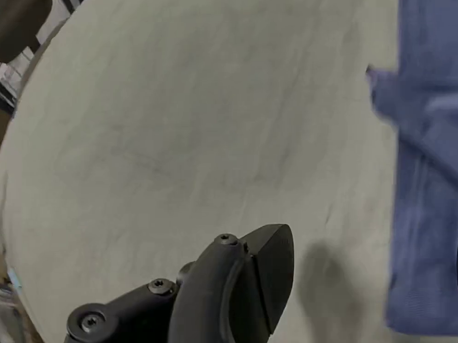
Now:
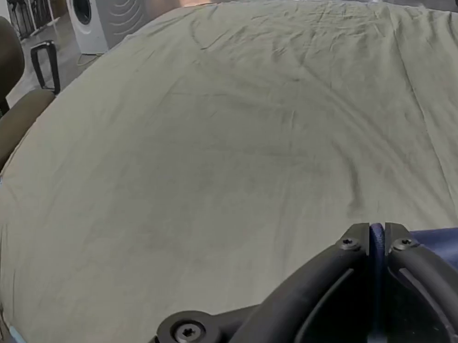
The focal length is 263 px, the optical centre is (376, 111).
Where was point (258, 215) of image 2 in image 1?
[248, 100]
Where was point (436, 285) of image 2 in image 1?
on the gripper
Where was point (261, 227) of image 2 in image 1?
[248, 118]
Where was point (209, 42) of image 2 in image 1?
out of view
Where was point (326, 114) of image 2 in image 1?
out of view
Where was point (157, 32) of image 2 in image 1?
out of view
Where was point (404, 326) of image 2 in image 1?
on the gripper
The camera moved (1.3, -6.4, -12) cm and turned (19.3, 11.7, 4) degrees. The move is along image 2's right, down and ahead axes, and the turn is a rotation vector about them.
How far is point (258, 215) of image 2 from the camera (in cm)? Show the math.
Same point in image 1: (248, 100)
Lens distortion: too large to triangulate
Depth ≈ 25.5 cm
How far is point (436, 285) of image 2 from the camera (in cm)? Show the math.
Same point in image 1: it moves with the camera, so can't triangulate
Depth ≈ 6.4 cm
